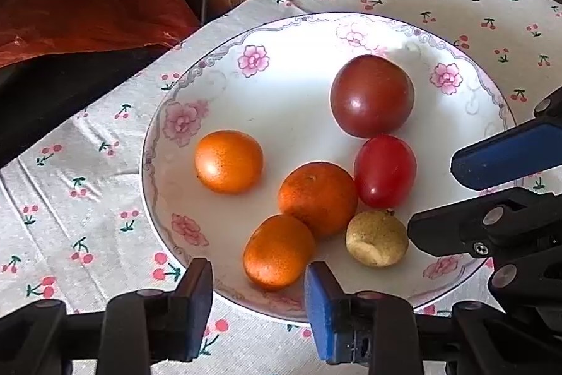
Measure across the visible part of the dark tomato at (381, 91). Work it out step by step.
Physical size ≈ 4.1 cm
Edges: (331, 105), (412, 83)
Size in pixels = √((412 − 331)² + (105 − 83)²) = 84 px
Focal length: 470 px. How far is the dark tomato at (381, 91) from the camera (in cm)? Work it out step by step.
Depth = focal length × physical size ÷ size in pixels = 470 × 4.1 ÷ 84 = 22.9 cm
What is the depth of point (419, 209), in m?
0.21
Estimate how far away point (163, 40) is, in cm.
34.3
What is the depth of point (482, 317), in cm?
8.9
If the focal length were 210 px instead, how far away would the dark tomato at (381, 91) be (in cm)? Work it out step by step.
Depth = focal length × physical size ÷ size in pixels = 210 × 4.1 ÷ 84 = 10.2 cm
